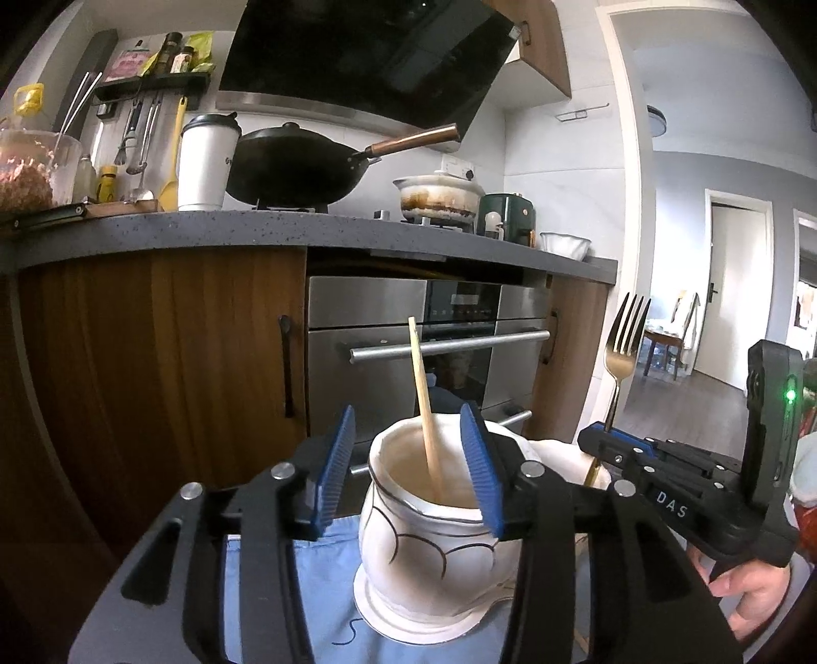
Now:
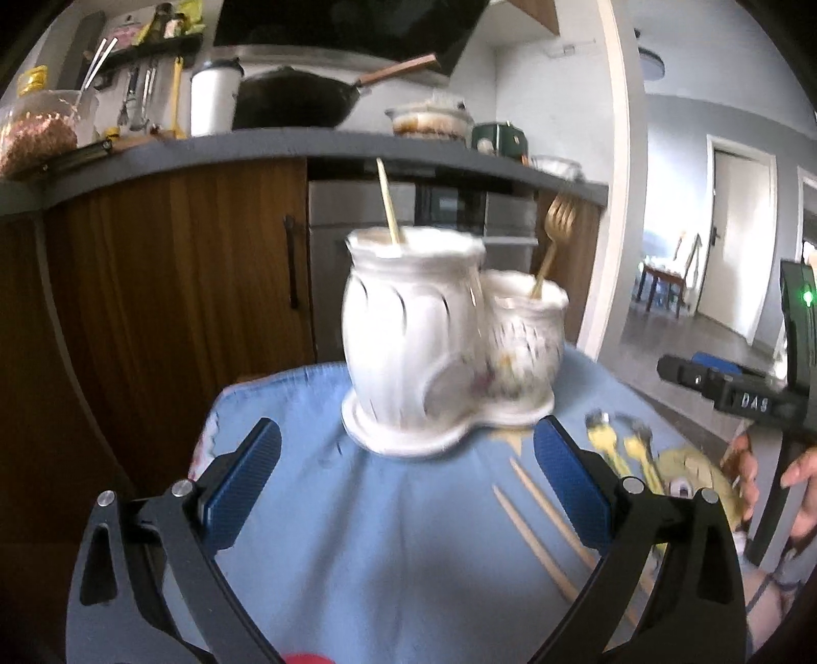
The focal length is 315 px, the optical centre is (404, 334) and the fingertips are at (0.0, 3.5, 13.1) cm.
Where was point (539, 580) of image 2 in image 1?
out of view
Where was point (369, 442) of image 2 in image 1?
[386, 628]
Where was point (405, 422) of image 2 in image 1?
[427, 620]
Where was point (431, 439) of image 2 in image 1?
[452, 625]
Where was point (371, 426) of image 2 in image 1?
[387, 613]
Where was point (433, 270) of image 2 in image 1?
[484, 530]
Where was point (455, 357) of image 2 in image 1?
[494, 586]
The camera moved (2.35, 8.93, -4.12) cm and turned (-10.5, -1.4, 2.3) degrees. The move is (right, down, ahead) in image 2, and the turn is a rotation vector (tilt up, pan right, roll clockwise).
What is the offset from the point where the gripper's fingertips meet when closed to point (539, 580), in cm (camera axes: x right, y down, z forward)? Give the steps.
Match in image 1: out of view, so can't triangulate
Depth ≈ 12.4 cm
Right of the camera ≈ 7.6 cm
Down from the camera ≈ 13.8 cm
Offset = (right, down, depth) - fingertips = (7.6, 13.8, 12.4) - (0.0, 3.5, 13.1) = (7.6, 10.3, -0.7) cm
Is that point where the fingertips would close? no
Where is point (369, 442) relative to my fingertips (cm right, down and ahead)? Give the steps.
Match in image 1: (386, 628)
Lens distortion: too large to triangulate
Depth ≈ 20.8 cm
Right of the camera ≈ -2.4 cm
Down from the camera ≈ 7.4 cm
Offset = (right, down, depth) - fingertips = (-2.4, 7.4, 20.8) - (0.0, 3.5, 13.1) = (-2.4, 3.9, 7.7) cm
Is that point where the fingertips would close? no
